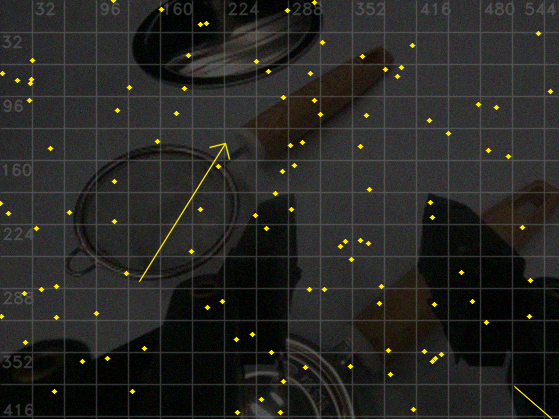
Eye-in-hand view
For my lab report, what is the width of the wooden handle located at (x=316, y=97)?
approx. 2.2 cm
